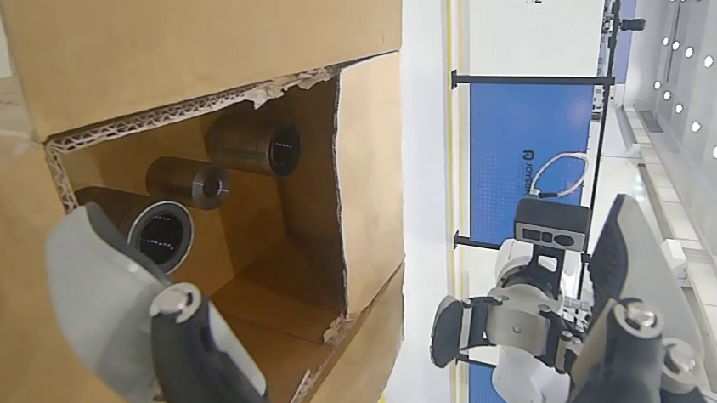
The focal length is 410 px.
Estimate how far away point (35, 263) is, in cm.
11.4
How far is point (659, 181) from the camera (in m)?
6.471
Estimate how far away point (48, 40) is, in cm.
10.6
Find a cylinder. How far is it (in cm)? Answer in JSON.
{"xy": [199, 185], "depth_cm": 30.5}
